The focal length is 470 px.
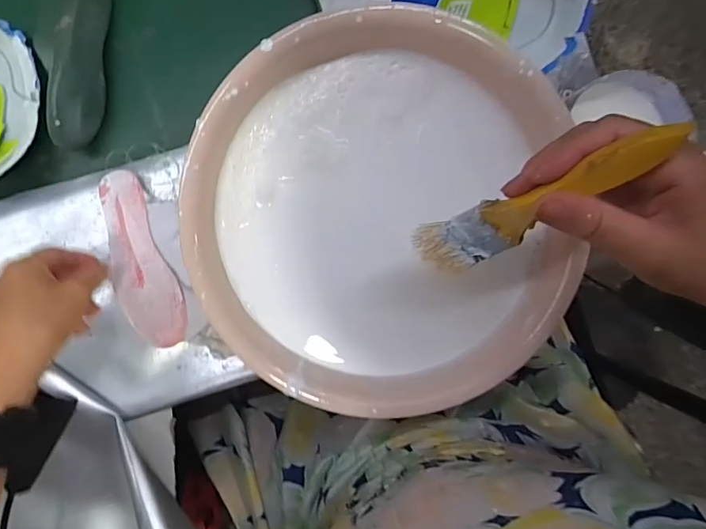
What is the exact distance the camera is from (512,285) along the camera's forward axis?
16.07 inches

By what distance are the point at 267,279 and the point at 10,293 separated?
0.633 ft

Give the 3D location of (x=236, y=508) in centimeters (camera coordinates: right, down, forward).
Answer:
(-13.2, 27.0, 52.5)

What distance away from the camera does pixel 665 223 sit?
251mm

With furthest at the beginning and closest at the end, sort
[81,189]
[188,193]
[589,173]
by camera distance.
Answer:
[81,189], [188,193], [589,173]

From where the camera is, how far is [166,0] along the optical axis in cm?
47.6

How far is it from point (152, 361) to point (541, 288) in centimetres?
36.8

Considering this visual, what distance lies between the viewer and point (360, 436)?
1.716 feet

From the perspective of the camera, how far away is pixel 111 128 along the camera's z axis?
48.0cm

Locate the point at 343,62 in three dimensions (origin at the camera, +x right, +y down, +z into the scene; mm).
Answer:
(-9, -169, 380)

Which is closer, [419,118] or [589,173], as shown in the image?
[589,173]

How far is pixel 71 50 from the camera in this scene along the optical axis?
413mm

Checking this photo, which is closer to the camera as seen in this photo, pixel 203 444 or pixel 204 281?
pixel 204 281

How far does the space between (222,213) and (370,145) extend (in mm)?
138

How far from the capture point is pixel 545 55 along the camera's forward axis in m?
0.473

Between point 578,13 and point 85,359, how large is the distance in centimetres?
58.6

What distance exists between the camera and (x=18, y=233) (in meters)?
0.450

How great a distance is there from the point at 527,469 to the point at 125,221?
1.346 feet

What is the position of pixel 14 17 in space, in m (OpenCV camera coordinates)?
(-0.378, -0.276, 0.465)

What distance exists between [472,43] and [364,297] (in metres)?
0.222

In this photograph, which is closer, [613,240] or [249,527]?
[613,240]

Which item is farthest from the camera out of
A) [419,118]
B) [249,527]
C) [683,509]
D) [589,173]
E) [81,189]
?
[249,527]

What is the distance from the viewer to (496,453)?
1.293 ft
